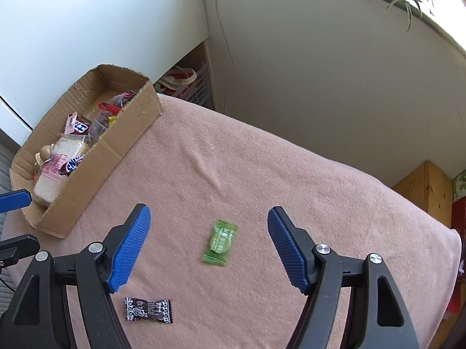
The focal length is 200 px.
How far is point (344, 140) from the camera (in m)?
0.617
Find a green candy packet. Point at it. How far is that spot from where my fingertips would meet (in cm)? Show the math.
Where the fingertips would meet: pixel (208, 212), depth ~ 12.9 cm
Green candy packet: pixel (223, 233), depth ~ 19.4 cm
Ahead = object depth - fingertip depth = 19.4 - 12.9 = 6.5 cm
Right of the fingertips ~ 1.5 cm
Down from the fingertips ~ 4.1 cm
Straight-line distance = sqrt(ahead**2 + right**2 + down**2) = sqrt(6.5**2 + 1.5**2 + 4.1**2) = 7.8 cm
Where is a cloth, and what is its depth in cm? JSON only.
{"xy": [199, 167], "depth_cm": 23.8}
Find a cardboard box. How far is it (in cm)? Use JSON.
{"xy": [105, 81], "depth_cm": 33.4}
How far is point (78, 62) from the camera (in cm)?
31.8
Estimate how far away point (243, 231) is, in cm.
19.6
